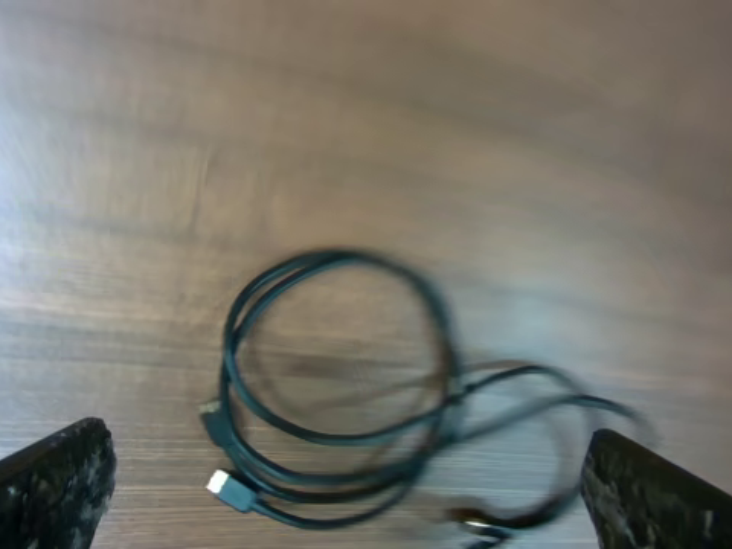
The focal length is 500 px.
Check: the spot at pixel (298, 90) nearer than 10 centimetres to camera?
No.
Given the spot at pixel (107, 523) and the spot at pixel (372, 508), return the one closer to the camera.
The spot at pixel (107, 523).
nearer the camera? the spot at pixel (494, 455) or the spot at pixel (183, 296)
The spot at pixel (183, 296).
Measure how far the spot at pixel (183, 296) and the spot at pixel (372, 508) are from each other.
Roughly 17.6 centimetres.
For this image, determine the depth of the spot at pixel (87, 72).
Roughly 24.2 centimetres.
Give the depth of the spot at pixel (514, 243) relative to the camera.
Roughly 33.3 centimetres.
Quick check: how far is the spot at pixel (494, 455) from the spot at pixel (87, 72)?
Roughly 33.3 centimetres.
